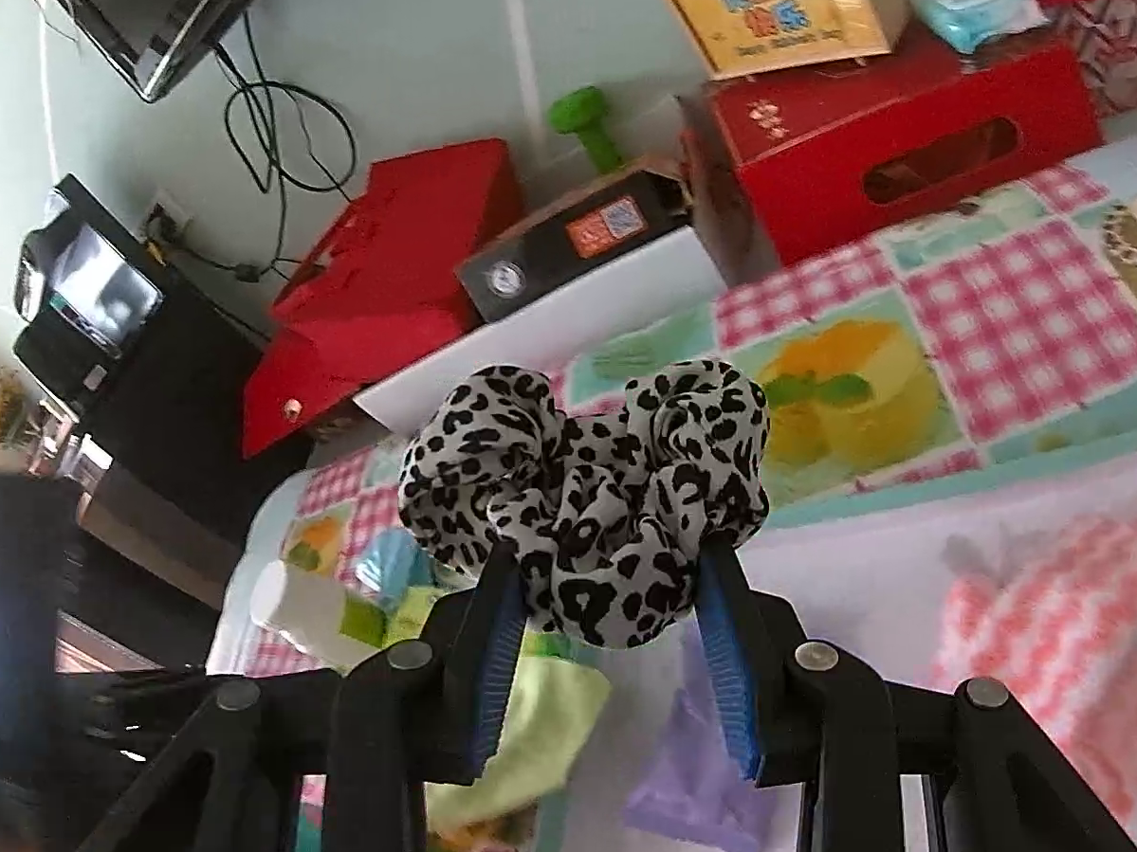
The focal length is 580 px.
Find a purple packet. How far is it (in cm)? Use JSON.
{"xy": [697, 795], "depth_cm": 19.3}
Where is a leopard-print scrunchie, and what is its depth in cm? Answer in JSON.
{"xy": [607, 504], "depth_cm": 11.4}
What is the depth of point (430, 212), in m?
0.59
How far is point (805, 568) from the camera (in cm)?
25.1
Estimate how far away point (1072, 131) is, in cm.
33.0
